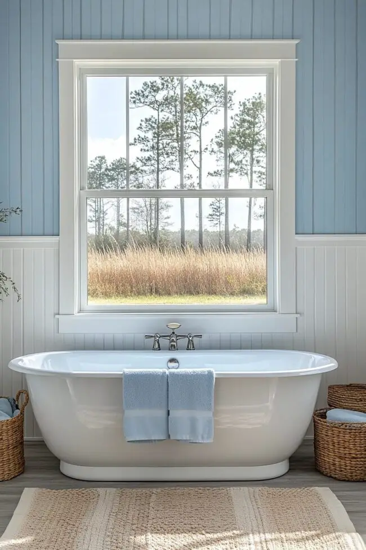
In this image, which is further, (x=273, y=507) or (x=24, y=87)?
(x=24, y=87)

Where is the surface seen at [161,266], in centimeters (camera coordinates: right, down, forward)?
(-14, -6, 350)

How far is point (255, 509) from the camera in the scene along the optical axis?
242 cm

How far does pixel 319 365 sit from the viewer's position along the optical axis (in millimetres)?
2939

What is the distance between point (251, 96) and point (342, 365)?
6.19ft

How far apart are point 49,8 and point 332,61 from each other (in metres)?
1.85

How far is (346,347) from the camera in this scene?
3.42 meters

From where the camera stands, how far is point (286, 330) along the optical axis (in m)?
3.38

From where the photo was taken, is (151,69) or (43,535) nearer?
(43,535)

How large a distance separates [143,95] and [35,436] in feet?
7.77

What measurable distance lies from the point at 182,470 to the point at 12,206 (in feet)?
6.40

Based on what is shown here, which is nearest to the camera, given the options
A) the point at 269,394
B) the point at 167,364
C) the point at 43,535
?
the point at 43,535

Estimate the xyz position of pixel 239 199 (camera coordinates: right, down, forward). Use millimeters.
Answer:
(382, -505, 3494)

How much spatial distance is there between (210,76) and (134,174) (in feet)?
2.71

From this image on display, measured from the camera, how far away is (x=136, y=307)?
11.4ft

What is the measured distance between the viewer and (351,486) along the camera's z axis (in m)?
2.70

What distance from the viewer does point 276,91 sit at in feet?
11.2

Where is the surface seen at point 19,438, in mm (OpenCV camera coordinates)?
(-915, 910, 2896)

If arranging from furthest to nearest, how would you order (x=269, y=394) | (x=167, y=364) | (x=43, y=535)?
(x=167, y=364), (x=269, y=394), (x=43, y=535)

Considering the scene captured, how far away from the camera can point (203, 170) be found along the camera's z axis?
11.5 ft

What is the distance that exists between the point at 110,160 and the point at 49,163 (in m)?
0.41

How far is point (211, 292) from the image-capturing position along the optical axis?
3496 mm

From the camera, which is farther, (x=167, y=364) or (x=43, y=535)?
(x=167, y=364)
